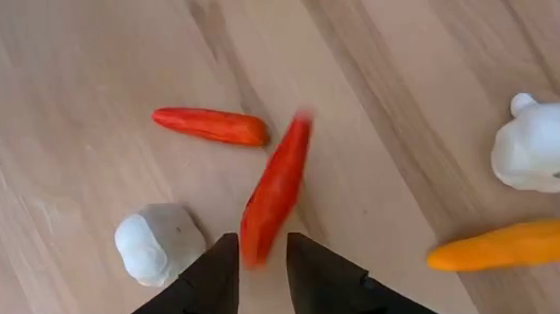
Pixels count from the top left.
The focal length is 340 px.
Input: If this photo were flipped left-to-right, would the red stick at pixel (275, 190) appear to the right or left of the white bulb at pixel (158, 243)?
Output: left
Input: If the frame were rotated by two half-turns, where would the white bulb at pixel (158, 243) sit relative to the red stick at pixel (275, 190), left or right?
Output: left
